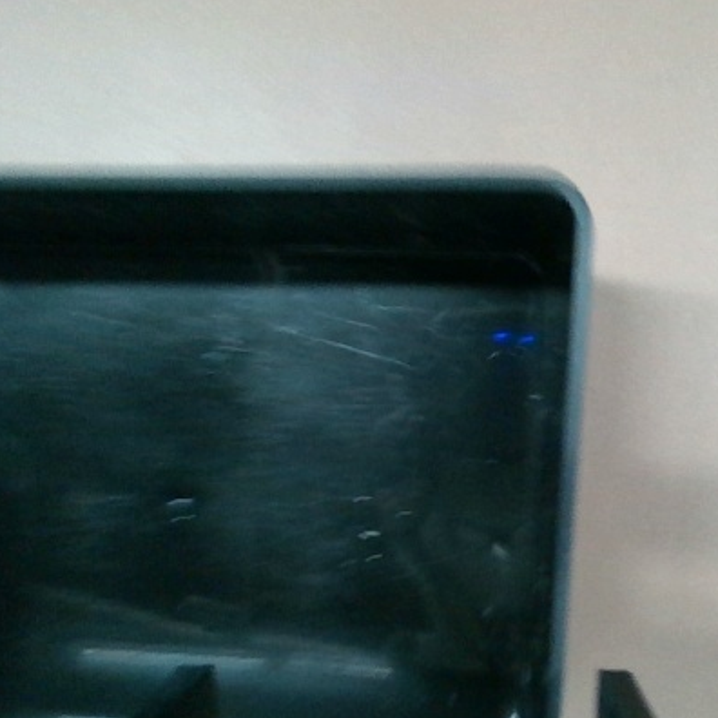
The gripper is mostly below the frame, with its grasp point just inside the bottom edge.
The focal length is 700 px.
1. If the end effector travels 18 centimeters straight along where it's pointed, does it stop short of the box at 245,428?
no
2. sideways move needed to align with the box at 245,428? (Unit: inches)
The horizontal offset in the image from the tool tip to the box at 245,428 is 3.0 inches left.
